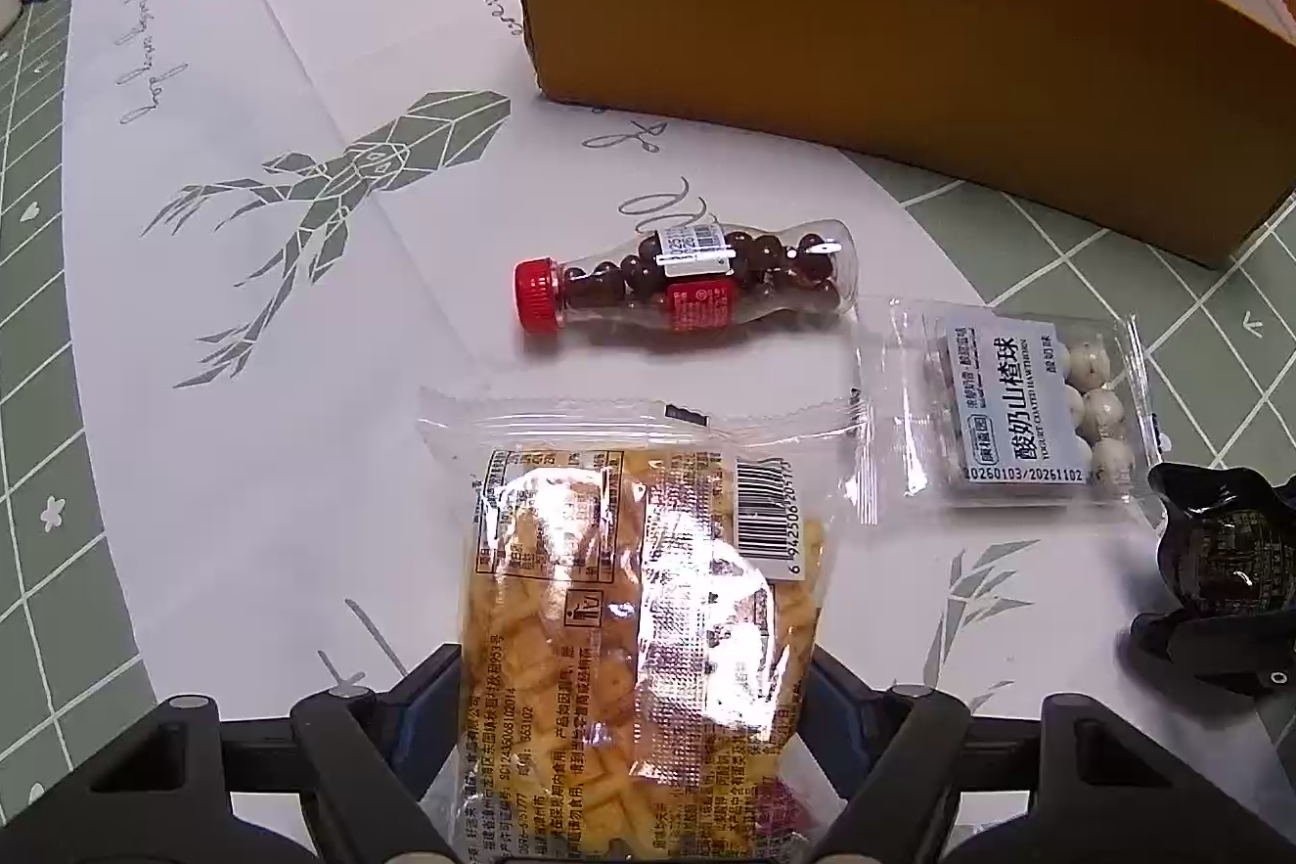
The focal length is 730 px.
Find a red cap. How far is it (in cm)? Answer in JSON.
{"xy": [539, 297], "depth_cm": 19.7}
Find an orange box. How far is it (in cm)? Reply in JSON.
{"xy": [926, 19], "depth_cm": 17.8}
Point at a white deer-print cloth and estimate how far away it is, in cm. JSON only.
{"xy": [320, 175], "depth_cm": 24.4}
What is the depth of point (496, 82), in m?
0.257
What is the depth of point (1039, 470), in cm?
18.0
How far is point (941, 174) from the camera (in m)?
0.237
